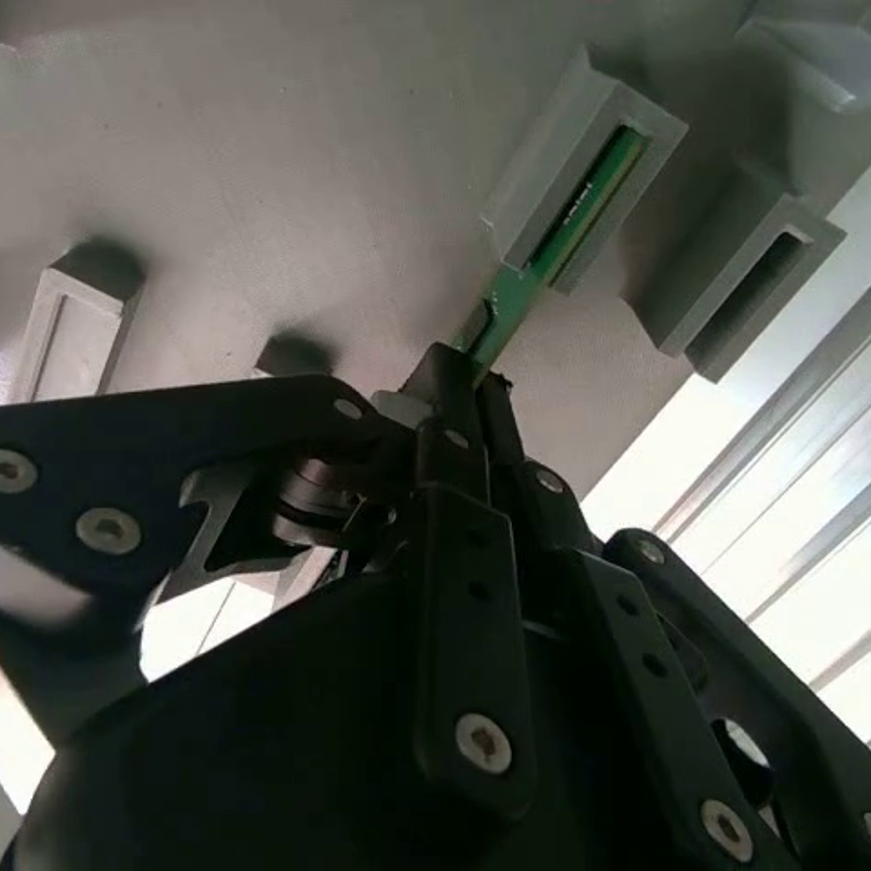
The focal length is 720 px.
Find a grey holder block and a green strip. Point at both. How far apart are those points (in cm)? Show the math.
Grey holder block: pixel (588, 104), depth ≈ 12.3 cm
Green strip: pixel (512, 291), depth ≈ 14.7 cm
Difference across the image ≈ 2.9 cm
Depth difference = 14.7 − 12.3 = 2.4 cm
Straight-line distance = √(difference across the image² + depth difference²) = √(2.9² + 2.4²) = 3.8 cm
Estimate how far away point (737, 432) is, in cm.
18.3
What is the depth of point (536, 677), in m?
0.087
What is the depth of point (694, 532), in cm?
20.0
